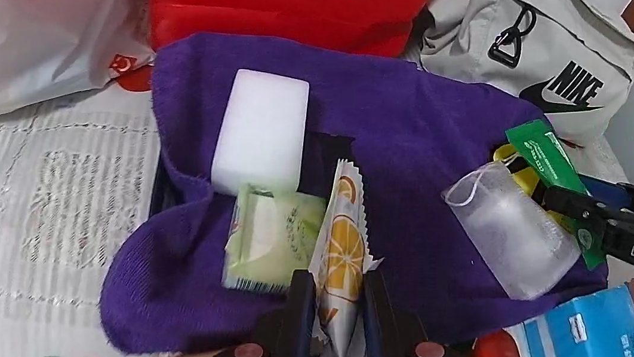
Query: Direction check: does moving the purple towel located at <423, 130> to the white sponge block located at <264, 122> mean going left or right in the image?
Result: Left.
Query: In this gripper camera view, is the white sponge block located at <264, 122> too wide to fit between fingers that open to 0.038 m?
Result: Yes.
